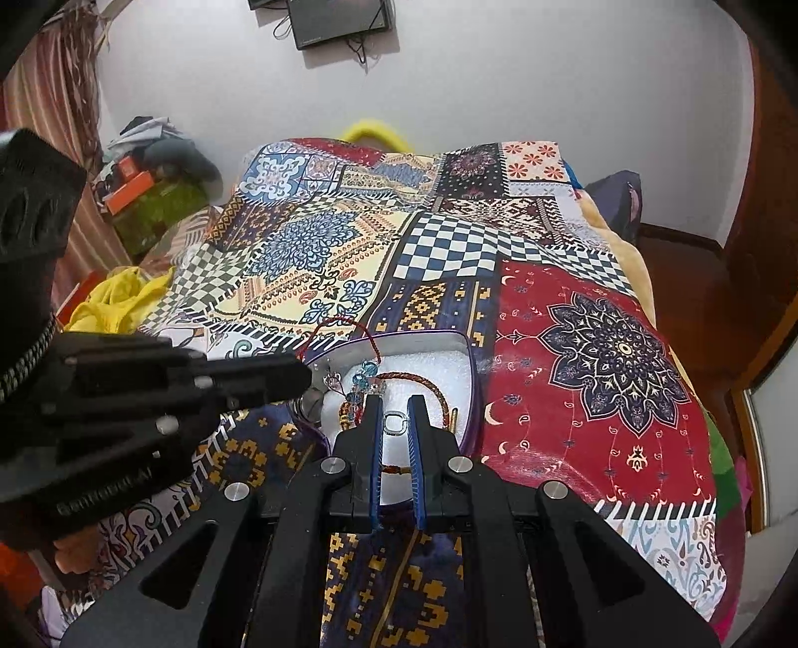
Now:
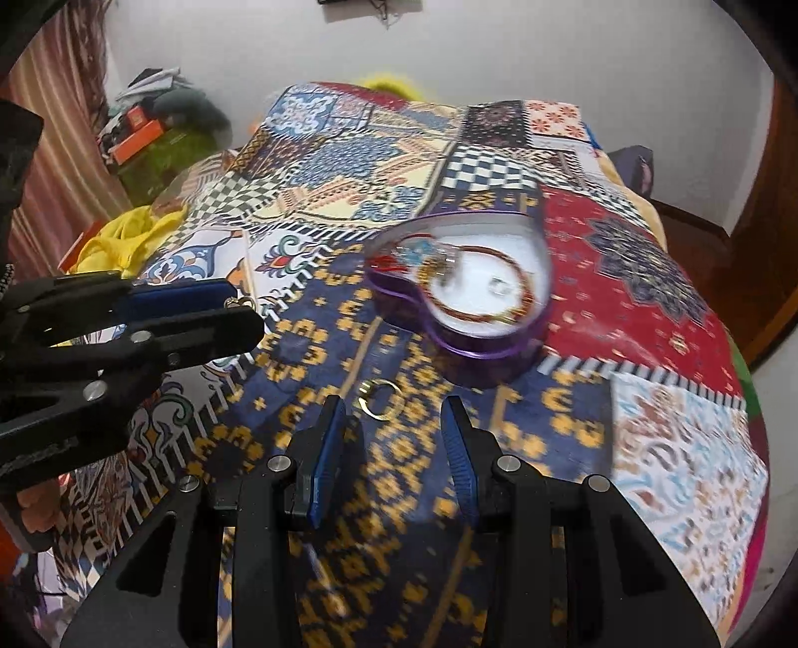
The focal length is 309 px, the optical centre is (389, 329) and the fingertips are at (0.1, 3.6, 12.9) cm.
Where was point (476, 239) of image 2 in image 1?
[408, 360]
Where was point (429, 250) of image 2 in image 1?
[355, 382]
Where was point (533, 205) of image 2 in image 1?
[486, 297]
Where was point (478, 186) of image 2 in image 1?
[431, 273]
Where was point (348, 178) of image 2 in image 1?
[302, 269]
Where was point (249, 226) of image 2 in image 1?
[210, 323]
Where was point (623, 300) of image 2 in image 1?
[574, 418]
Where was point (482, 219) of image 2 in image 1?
[415, 337]
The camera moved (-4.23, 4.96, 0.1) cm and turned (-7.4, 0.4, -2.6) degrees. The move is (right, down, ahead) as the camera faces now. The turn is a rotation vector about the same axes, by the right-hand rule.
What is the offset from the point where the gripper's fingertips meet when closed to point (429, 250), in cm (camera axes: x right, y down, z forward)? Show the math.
Match in image 1: (355, 382)
Lens distortion: small
Corrected for the turn = (355, 382) rotated by (7.4, -0.4, 2.6) degrees = (352, 340)
Shift in y = 340 − 250 = 90 px
Pixels from centre = 340 − 329 = 11 px
Depth = (focal length × move down − pixels from centre × move ahead) / shift = (309 × 4.96 − 11 × 0.1) / 90 = (1532.64 − 1.1) / 90 = 1531.54 / 90 = 17.0 cm
Right of the camera ≈ 2.3 cm
Down from the camera ≈ -4.5 cm
Offset = (right, down, depth) − fingertips = (2.3, -4.5, 17.0) − (0.1, 3.6, 12.9) = (2.2, -8.1, 4.1) cm
Would the fingertips close on that exact spot? no
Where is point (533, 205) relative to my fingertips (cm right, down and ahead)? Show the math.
Match in image 1: (486, 297)
Lens distortion: too large to triangulate
Estimated depth ≈ 20.6 cm
Right of the camera ≈ 11.2 cm
Down from the camera ≈ -9.6 cm
Offset = (right, down, depth) − fingertips = (11.2, -9.6, 20.6) − (0.1, 3.6, 12.9) = (11.1, -13.2, 7.7) cm
Would the fingertips close on that exact spot? no
